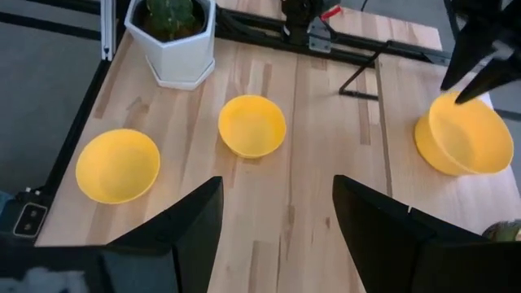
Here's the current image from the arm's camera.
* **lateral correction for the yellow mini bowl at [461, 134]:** right
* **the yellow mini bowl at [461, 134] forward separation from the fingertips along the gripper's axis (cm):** 25.7
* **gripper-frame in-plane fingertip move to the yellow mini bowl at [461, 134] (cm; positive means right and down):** [27.4, 5.7]
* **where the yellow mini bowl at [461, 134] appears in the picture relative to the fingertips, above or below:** above
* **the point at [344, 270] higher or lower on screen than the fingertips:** lower
